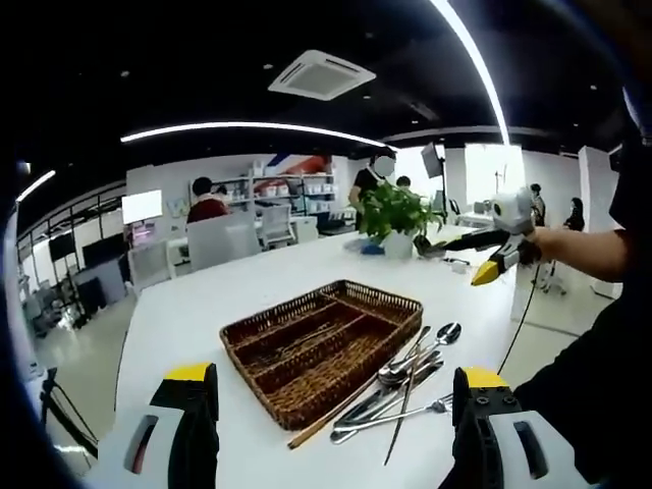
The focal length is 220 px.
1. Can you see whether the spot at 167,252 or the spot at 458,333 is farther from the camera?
The spot at 167,252.
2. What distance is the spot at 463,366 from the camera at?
295 millimetres.
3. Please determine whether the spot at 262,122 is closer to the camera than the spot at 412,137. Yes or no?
Yes.
